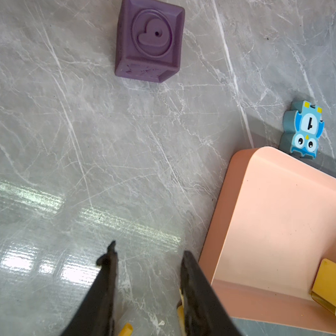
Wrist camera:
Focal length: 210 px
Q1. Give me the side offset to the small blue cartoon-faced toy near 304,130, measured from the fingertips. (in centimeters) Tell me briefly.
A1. Around 20.7cm to the right.

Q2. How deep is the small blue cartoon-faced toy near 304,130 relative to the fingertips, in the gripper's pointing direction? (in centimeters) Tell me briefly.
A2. 20.3cm in the pointing direction.

